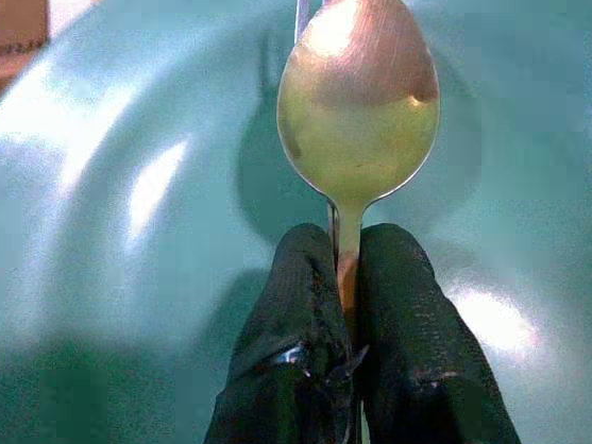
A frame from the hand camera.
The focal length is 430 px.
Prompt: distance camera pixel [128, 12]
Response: 0.121 m

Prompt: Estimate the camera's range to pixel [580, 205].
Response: 0.113 m

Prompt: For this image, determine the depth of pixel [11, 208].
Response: 0.113 m

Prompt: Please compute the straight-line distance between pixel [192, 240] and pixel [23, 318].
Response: 0.045 m

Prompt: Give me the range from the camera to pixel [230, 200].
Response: 0.127 m

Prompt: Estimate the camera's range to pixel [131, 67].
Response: 0.124 m

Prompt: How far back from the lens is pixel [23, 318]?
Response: 0.110 m

